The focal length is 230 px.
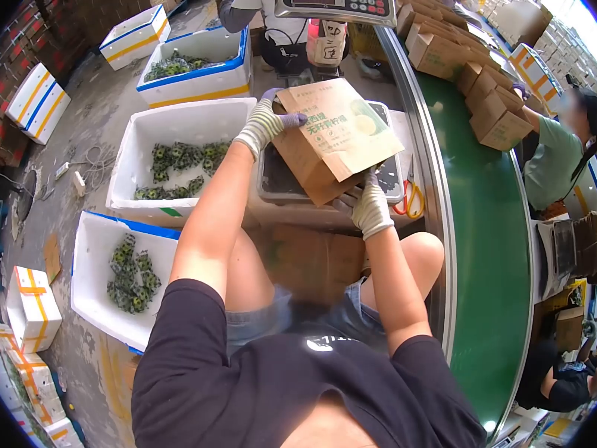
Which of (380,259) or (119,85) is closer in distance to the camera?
(380,259)

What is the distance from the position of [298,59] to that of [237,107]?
28.5 centimetres

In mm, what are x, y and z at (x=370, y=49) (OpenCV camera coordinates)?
(445, -1072, 1057)

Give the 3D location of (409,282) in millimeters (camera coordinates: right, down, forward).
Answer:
(187, 100, 346)

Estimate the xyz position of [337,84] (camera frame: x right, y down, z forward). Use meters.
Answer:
(0.086, -0.306, 0.432)

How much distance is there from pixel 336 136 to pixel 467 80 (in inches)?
26.79

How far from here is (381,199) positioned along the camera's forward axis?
15.53 inches

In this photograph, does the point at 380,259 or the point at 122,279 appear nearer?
the point at 380,259

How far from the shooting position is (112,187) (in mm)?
554

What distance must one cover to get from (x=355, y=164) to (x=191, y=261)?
297 millimetres

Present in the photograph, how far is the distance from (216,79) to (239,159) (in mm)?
645

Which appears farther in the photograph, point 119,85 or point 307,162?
point 119,85

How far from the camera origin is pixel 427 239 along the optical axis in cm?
40.9

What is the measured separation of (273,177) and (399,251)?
30.5 centimetres

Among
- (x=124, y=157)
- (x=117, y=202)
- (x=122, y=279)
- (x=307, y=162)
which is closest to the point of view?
(x=307, y=162)

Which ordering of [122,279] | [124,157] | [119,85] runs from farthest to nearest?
[119,85], [122,279], [124,157]

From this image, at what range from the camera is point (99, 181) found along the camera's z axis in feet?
2.855

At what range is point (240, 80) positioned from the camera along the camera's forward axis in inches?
30.35

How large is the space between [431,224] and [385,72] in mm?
991

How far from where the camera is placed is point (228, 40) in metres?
0.840

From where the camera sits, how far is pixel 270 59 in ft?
2.401

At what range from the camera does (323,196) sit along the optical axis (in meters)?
0.440

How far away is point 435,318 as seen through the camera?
18.74 inches
